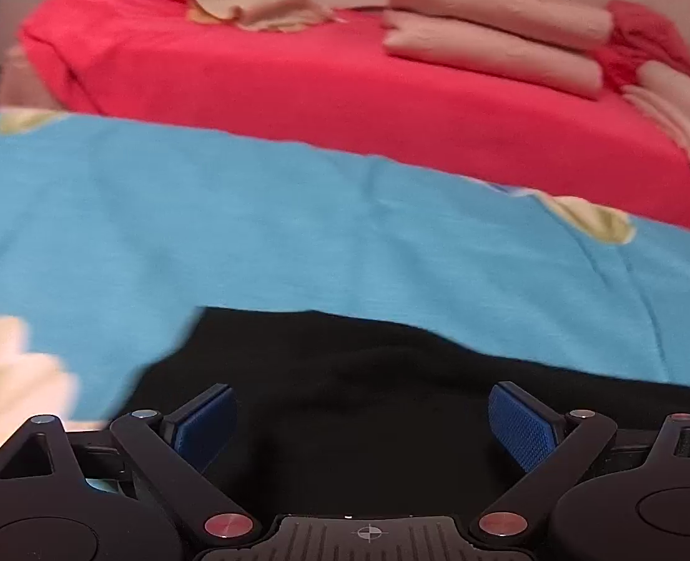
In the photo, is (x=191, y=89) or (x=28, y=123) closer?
(x=28, y=123)

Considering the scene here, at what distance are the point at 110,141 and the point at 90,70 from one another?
51.9cm

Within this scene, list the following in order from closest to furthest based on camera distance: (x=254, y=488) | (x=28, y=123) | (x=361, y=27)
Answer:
(x=254, y=488)
(x=28, y=123)
(x=361, y=27)

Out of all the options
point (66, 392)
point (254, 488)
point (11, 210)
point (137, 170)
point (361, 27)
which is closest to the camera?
point (254, 488)

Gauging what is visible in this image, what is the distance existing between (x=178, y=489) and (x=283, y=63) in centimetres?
75.7

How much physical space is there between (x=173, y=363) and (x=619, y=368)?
253 mm

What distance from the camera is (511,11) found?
728mm

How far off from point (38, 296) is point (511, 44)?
0.853m

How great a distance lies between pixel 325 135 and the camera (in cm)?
74.1

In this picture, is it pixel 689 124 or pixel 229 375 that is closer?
pixel 229 375

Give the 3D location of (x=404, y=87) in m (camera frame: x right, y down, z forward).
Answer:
(0.095, -0.315, 0.713)

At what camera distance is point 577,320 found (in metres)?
0.273

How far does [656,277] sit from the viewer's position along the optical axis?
0.314 metres

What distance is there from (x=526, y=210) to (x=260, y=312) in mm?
240

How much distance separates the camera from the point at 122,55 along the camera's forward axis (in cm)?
70.8

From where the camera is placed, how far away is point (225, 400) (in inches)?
5.03

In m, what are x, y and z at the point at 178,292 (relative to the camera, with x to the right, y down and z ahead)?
(-0.098, 0.007, 0.261)

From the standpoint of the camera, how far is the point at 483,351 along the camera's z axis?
0.248m

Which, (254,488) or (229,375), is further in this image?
(229,375)

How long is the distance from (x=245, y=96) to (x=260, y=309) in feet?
1.900

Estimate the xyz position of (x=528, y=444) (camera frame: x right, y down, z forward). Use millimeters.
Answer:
(49, 44, 113)

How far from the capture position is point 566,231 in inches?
13.69

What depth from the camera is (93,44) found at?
707 mm
